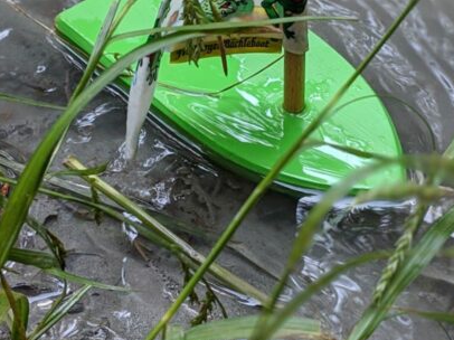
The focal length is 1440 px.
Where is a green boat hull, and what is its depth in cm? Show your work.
Pixel: (253, 102)
Opposite edges: (65, 11), (404, 176)
Apparent size = √((404 − 65)² + (176 − 11)²) = 377 px
True size ≈ 21.5 cm
Distance from the camera = focal length × true size / apparent size = 1440 × 21.5 / 377 = 82.1 cm
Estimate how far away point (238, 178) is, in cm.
80.7
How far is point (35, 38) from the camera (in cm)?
90.4
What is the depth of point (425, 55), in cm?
90.8
